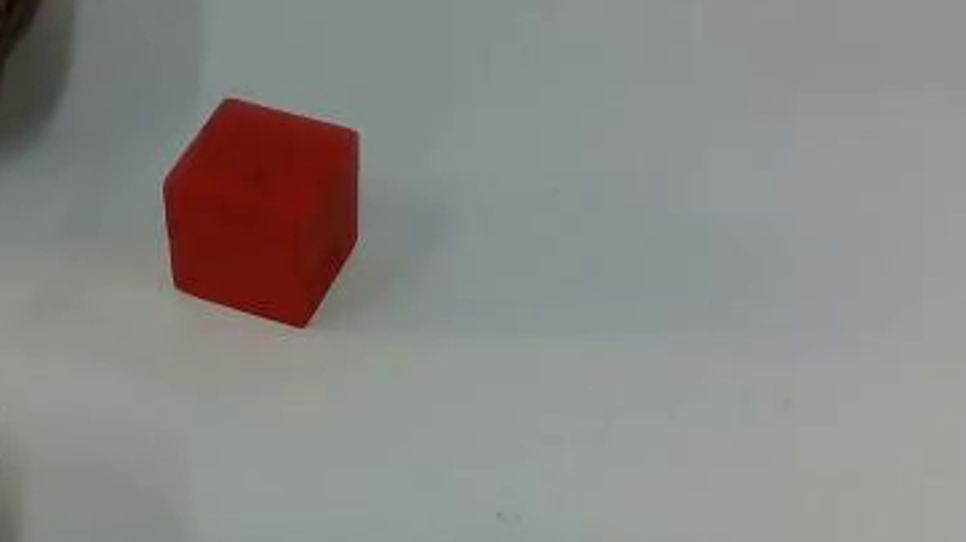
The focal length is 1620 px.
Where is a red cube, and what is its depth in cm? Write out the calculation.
Position in the image: (262, 193)
Edges: (235, 307), (286, 113)
Size in pixels = √((286 − 235)² + (307 − 113)²) = 201 px
Real size ≈ 6.5 cm
Distance from the camera = focal length × real size / size in pixels = 1620 × 6.5 / 201 = 52.4 cm
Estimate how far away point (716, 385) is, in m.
0.516
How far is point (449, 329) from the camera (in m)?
0.537
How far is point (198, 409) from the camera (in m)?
0.518
